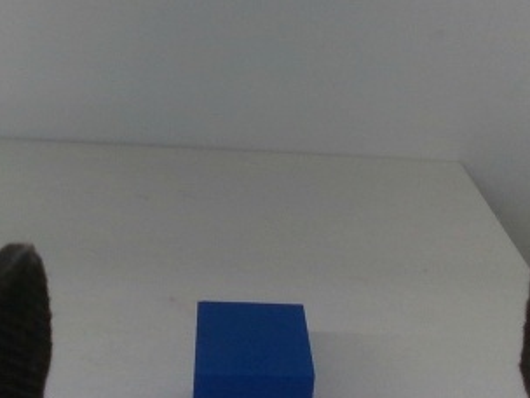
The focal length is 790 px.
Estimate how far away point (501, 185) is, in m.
0.698
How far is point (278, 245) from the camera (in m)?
0.526
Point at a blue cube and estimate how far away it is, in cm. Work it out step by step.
Location: (251, 349)
Edges: (196, 350), (311, 350)
Span in the image = 311 - 196 = 115 px
Real span ≈ 5.0 cm
Depth = focal length × real span / span in the image = 790 × 5.0 / 115 = 34.3 cm
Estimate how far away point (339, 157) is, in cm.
67.7
